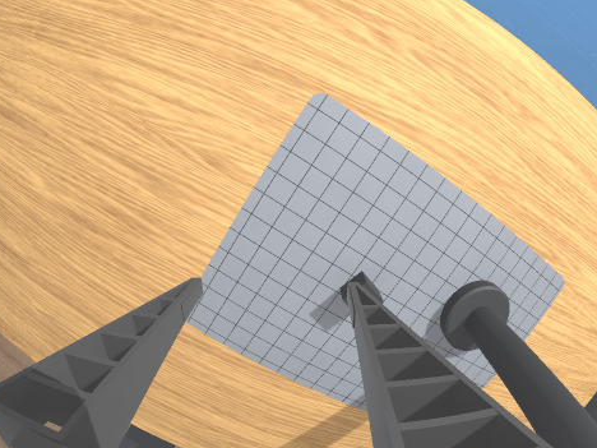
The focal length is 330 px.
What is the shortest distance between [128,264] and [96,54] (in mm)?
250

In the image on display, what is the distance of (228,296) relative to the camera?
36.0 centimetres

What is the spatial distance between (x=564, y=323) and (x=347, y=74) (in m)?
0.46

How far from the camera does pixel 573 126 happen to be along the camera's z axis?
299mm

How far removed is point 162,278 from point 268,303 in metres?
0.13

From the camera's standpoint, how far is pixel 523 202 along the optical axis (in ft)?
1.06

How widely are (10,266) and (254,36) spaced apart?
475 millimetres

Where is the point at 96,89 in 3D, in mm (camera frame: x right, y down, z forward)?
(-233, -148, 308)

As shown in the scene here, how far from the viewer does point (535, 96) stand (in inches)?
11.57

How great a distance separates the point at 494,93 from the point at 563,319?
0.34 m

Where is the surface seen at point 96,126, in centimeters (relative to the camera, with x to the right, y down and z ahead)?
(-23.2, -10.6, 31.8)

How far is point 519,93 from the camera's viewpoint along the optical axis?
0.966 feet

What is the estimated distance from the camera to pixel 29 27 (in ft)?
0.94

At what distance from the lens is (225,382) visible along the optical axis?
39.3cm

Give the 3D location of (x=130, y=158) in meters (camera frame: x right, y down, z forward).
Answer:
(-0.184, -0.068, 0.326)

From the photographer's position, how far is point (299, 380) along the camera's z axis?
1.270 ft

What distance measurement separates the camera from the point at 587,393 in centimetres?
40.7
